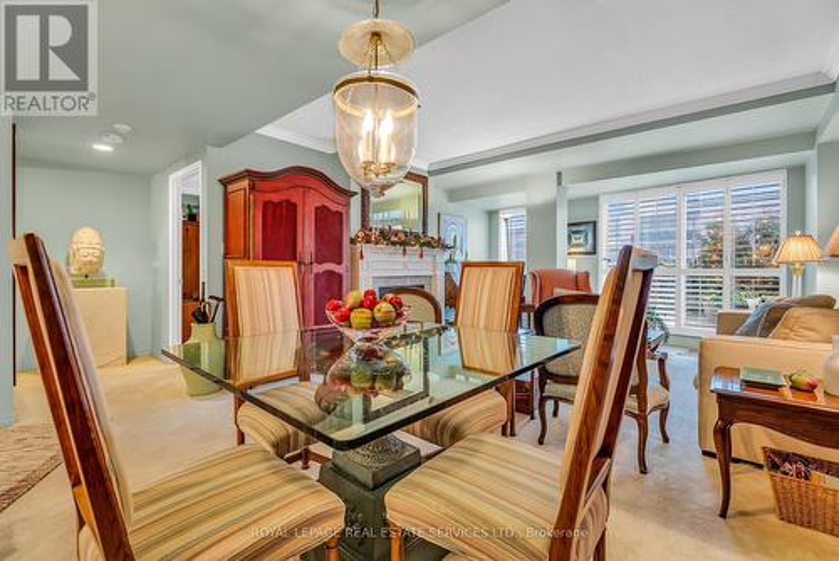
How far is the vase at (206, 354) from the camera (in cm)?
162.7
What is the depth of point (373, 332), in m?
1.525
